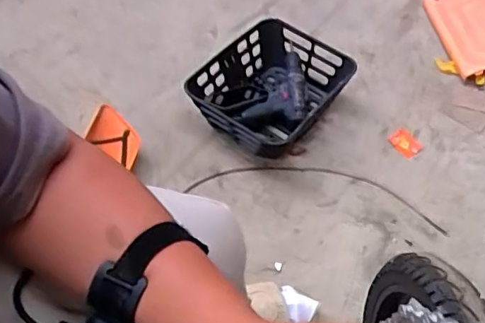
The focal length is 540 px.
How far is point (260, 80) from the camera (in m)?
1.139
